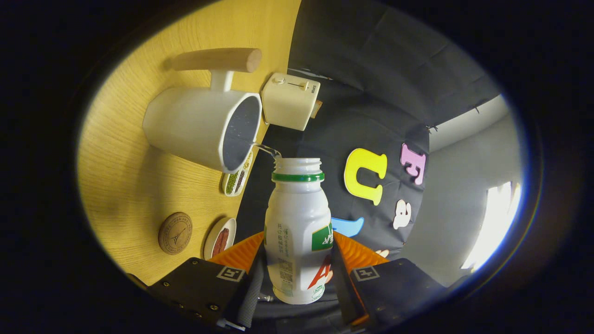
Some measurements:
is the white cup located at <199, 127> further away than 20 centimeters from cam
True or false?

false

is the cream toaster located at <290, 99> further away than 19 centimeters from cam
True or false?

true

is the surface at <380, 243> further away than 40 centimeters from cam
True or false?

true

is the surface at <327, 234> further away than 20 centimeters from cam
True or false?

false

